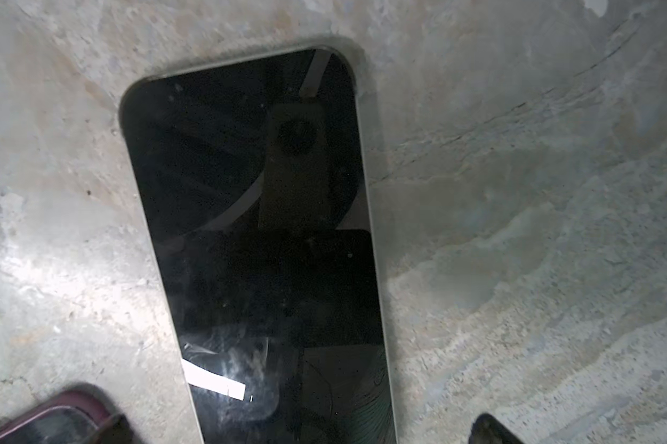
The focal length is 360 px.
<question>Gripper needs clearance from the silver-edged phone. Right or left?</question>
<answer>right</answer>
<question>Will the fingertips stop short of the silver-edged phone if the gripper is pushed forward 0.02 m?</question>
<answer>Yep</answer>
